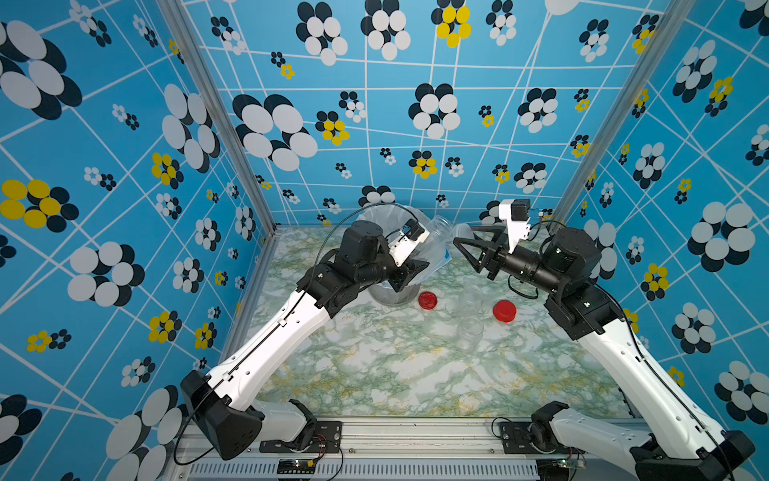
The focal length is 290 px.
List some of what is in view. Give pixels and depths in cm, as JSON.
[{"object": "clear jar of mung beans", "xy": [472, 306], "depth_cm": 100.9}, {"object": "small red jar lid", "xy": [427, 300], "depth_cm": 101.1}, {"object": "clear jar large red lid", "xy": [468, 339], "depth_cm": 92.8}]
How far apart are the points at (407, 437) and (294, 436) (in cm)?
29.9
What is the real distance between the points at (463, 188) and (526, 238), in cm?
64.3
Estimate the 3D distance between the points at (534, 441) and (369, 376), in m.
0.445
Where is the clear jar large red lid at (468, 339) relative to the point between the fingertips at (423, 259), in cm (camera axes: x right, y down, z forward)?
16.5, 25.8, 25.2
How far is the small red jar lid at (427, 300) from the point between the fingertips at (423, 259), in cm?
37.0
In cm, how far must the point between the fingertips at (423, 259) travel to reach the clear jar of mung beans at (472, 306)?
42.5
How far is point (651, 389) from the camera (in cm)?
40.5
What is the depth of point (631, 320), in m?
0.865
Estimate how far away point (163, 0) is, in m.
0.675
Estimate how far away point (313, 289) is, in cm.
48.0
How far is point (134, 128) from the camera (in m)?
0.620
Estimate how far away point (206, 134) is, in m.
0.860
